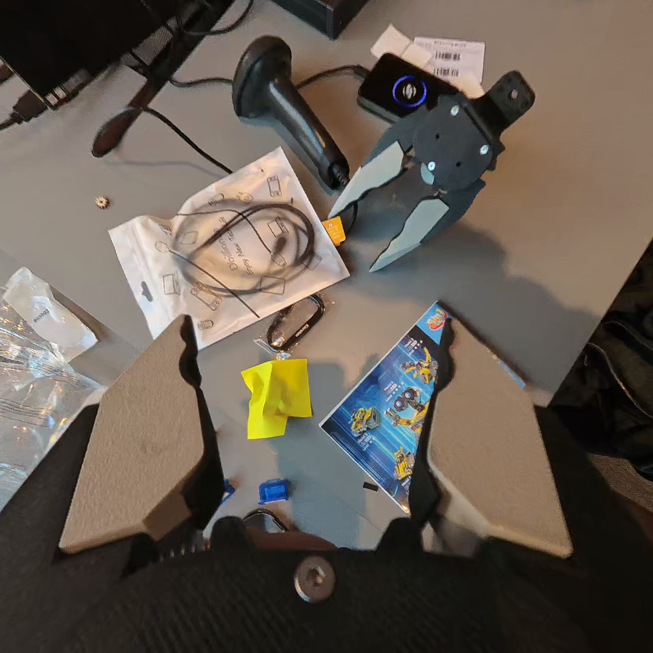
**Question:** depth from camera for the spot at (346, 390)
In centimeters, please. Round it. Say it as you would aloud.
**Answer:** Thirty-six centimetres.

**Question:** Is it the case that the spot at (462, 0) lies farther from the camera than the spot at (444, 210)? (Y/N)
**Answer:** Y.

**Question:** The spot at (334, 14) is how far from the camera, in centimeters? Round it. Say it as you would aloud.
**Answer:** Forty-one centimetres.

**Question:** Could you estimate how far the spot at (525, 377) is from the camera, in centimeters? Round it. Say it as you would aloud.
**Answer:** Thirty-six centimetres.

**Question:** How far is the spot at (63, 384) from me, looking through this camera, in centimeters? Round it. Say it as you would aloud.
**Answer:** Forty-two centimetres.

